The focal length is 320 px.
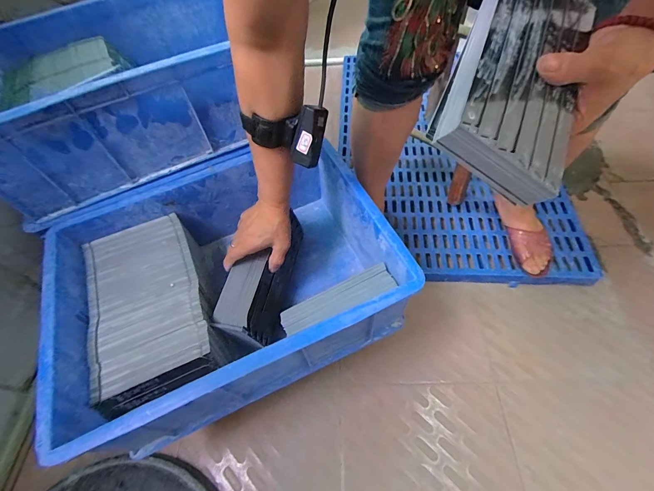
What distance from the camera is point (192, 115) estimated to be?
1.641 feet

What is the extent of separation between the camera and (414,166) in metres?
0.945

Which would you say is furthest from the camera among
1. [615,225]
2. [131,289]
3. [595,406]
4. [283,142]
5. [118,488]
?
[615,225]

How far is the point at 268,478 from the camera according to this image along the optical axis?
0.576 meters

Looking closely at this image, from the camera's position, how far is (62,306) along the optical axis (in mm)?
447

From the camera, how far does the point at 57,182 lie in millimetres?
486

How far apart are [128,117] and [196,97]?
9.8cm

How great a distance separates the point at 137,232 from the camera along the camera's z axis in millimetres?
553

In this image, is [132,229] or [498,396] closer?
[132,229]

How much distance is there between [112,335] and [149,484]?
295mm

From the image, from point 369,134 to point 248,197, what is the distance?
250 mm

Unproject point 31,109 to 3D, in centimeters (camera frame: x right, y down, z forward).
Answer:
(-37.2, -17.1, 40.5)

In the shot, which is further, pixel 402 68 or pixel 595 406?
pixel 595 406

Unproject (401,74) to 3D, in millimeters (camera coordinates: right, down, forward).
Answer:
(103, -237, 445)

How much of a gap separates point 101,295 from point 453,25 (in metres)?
0.632

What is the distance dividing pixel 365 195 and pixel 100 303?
1.403ft

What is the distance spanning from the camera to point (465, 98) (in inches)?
8.65

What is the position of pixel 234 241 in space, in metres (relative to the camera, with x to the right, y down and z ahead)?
(-0.143, -0.007, 0.499)

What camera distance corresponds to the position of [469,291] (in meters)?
0.753

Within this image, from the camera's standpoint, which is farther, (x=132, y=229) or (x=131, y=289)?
(x=132, y=229)

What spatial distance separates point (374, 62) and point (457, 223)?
499 millimetres

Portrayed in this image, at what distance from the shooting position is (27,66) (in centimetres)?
57.8

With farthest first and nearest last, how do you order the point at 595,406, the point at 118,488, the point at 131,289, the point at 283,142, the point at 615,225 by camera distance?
the point at 615,225 → the point at 595,406 → the point at 118,488 → the point at 131,289 → the point at 283,142
